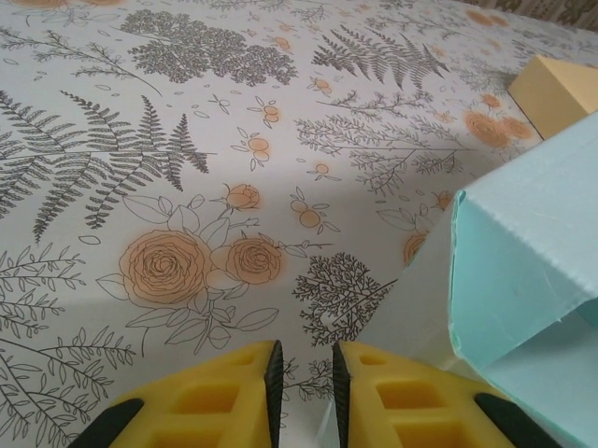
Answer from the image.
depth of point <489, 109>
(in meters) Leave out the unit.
0.345

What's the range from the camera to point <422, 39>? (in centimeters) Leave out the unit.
39.6

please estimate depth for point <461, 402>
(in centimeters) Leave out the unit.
6.1

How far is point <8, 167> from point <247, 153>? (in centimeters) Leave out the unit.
11.9

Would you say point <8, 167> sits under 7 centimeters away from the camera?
No

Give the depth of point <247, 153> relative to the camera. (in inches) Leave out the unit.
8.8

